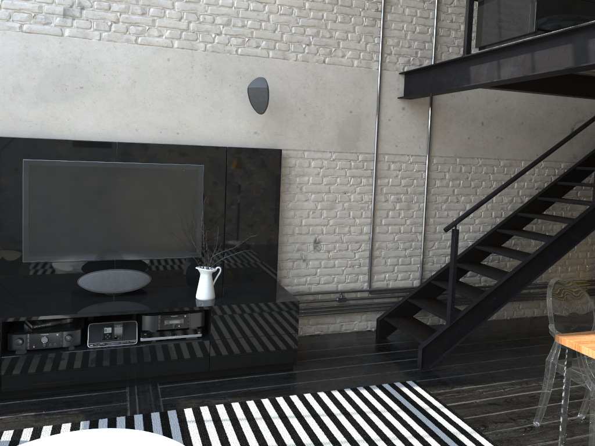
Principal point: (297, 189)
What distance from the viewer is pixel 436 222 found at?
5.17 m

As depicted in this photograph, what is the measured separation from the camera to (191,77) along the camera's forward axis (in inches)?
168

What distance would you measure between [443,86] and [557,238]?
5.53 feet

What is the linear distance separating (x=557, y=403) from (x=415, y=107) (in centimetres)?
277

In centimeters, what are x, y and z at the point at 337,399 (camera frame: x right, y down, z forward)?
(28, 145, 354)

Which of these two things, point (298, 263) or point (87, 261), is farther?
point (298, 263)

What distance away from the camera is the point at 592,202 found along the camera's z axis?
15.3ft

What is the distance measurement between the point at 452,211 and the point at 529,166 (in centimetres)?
105

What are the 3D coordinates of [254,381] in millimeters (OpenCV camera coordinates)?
(-320, 1416, 3798)

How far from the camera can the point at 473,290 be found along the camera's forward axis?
461cm

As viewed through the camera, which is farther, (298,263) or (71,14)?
(298,263)

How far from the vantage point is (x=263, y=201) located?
4.46m

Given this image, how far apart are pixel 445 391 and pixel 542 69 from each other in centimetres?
235

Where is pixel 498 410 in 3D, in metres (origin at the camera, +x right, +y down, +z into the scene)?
(1.37, 1.50, 3.50)

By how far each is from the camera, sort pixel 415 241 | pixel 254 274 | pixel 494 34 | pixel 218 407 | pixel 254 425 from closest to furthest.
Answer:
pixel 254 425 < pixel 218 407 < pixel 494 34 < pixel 254 274 < pixel 415 241

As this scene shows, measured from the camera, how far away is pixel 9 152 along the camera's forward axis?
149 inches

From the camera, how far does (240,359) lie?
3862 millimetres

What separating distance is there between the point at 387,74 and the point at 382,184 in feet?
3.41

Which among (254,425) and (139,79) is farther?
(139,79)

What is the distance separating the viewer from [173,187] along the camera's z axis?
4131 millimetres

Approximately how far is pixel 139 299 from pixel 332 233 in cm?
182

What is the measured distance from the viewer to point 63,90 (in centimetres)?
396

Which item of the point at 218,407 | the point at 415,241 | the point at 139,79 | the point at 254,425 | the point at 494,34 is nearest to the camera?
the point at 254,425
